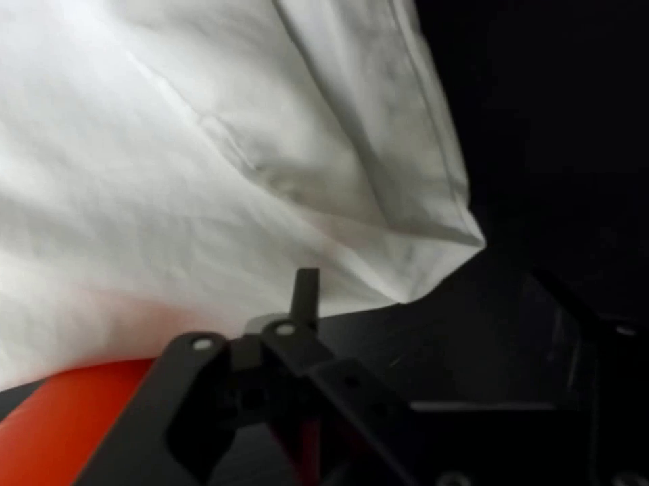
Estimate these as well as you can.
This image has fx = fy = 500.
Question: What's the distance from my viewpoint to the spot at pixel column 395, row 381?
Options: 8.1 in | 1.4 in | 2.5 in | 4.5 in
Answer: 8.1 in

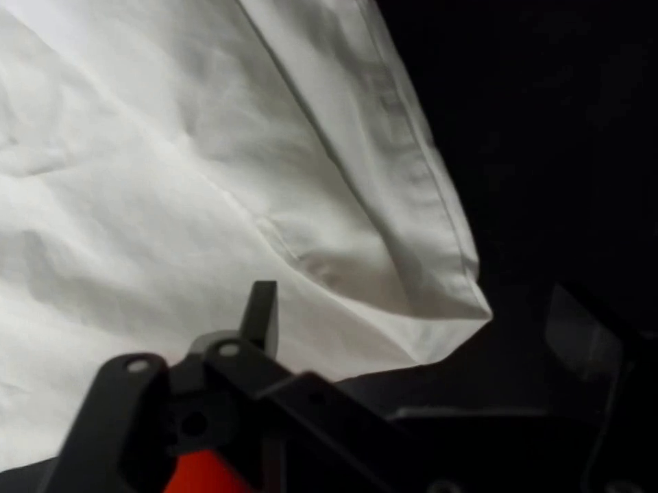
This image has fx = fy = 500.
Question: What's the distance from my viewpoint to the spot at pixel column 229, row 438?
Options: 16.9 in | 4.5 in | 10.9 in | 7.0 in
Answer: 4.5 in

